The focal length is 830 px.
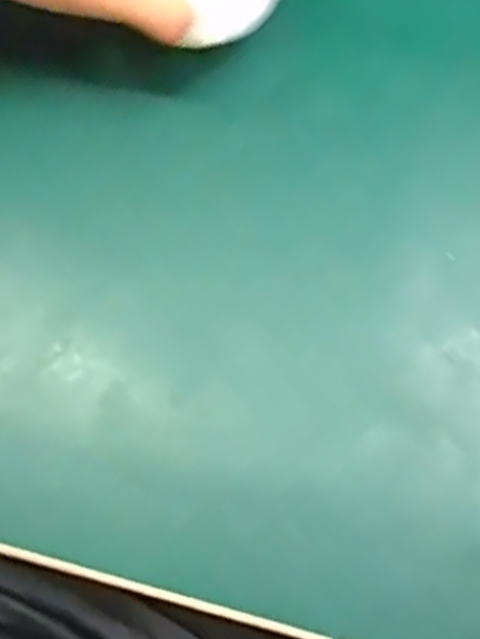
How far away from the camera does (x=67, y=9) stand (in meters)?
0.295

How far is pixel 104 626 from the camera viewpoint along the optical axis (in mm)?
454

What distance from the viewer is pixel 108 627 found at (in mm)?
453

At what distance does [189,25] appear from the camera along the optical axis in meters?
0.305

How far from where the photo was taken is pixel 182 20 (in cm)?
30.3

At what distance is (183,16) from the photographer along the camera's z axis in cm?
30.2

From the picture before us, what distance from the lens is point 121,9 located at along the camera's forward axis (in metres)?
0.297
